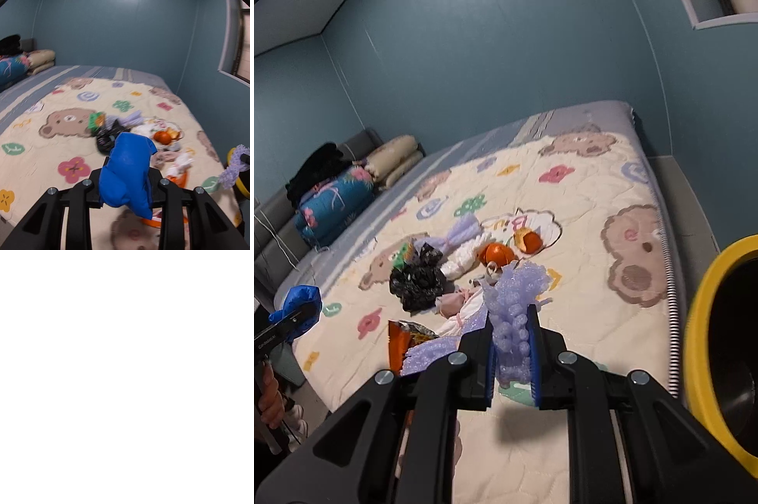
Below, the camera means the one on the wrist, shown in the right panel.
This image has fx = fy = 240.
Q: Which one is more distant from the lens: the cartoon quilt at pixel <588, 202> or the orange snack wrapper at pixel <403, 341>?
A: cartoon quilt
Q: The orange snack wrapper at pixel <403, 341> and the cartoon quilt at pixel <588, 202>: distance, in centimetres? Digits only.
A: 35.8
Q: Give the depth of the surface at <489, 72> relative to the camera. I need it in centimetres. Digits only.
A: 138.2
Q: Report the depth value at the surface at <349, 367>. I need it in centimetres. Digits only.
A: 33.0
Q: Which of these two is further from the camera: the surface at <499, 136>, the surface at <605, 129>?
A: surface at <499, 136>
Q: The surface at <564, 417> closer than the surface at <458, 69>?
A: Yes
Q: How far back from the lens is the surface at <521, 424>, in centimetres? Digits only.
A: 17.8
